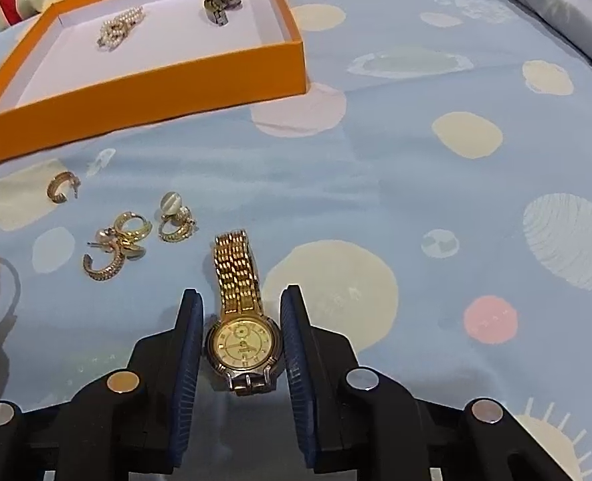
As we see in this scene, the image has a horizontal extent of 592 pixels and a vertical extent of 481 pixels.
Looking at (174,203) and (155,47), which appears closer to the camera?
(174,203)

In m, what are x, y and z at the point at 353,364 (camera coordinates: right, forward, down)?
(0.013, 0.090, 0.028)

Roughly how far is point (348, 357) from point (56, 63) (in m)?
0.318

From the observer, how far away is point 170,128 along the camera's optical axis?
19.9 centimetres

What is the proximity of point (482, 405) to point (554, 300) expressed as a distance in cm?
8.0

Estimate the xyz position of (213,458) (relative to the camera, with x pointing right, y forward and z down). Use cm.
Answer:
(-2.3, 11.1, 6.7)

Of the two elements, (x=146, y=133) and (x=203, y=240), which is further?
(x=146, y=133)

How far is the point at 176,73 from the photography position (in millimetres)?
185

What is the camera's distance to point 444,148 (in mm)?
175

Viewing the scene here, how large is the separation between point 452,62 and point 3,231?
0.266 m

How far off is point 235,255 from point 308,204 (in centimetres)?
3.9

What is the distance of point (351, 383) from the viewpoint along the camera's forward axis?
80 millimetres

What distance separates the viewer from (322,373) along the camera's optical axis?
3.38 inches

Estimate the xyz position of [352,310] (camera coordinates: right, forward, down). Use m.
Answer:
(0.019, 0.137, 0.023)

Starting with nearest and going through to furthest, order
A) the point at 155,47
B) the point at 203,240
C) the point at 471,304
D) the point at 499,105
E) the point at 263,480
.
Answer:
1. the point at 263,480
2. the point at 471,304
3. the point at 203,240
4. the point at 499,105
5. the point at 155,47

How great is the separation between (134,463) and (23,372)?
97 millimetres

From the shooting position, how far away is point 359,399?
77 mm

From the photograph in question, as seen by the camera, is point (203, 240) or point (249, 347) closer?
point (249, 347)

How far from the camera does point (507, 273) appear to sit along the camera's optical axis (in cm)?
13.7

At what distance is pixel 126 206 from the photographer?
0.565 feet

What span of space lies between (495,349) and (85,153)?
0.207 metres

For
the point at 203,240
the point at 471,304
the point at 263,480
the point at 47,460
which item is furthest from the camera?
the point at 203,240

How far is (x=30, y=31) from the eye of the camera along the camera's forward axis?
0.260 meters
